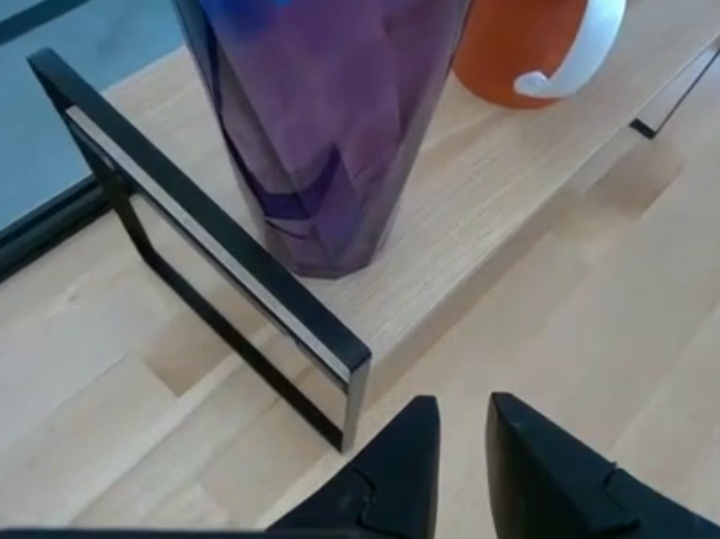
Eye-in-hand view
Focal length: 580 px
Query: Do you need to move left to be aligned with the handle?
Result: No
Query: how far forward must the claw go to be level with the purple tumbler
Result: 0.061 m
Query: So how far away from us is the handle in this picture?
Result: 0.272 m
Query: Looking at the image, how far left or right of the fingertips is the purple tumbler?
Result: 0.032 m to the left
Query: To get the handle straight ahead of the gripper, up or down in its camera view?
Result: Up
